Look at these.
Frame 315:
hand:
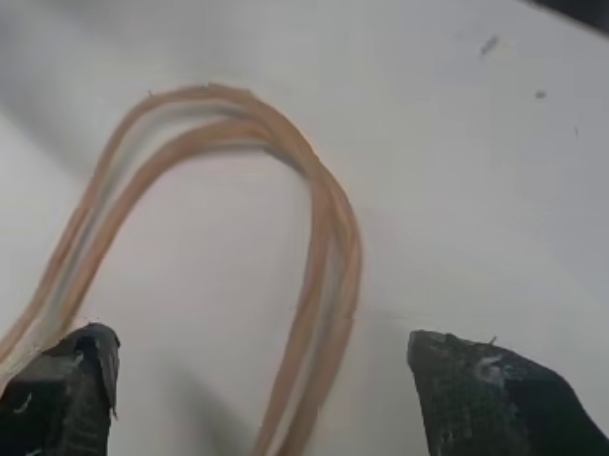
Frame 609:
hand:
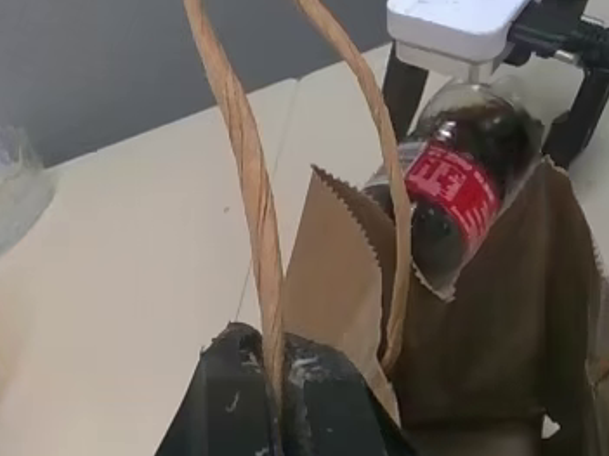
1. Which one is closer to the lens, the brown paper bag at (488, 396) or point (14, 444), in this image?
Closer: the brown paper bag at (488, 396)
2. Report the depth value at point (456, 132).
I'd estimate 262 mm.
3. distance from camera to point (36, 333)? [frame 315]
That's 153 mm.
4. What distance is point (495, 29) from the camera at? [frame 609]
Approximately 259 mm.
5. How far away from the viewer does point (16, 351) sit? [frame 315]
Point (16, 351) sits about 153 mm away.
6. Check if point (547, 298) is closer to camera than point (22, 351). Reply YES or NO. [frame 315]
YES
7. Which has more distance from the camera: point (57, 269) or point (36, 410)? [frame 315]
Point (57, 269) is the farther one.
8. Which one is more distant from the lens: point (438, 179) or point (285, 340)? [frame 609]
Point (438, 179), by depth.
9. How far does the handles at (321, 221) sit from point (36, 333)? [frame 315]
Approximately 73 mm.
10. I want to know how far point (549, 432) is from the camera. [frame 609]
I'd estimate 246 mm.
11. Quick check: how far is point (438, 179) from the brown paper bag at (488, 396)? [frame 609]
Looks like 77 mm.
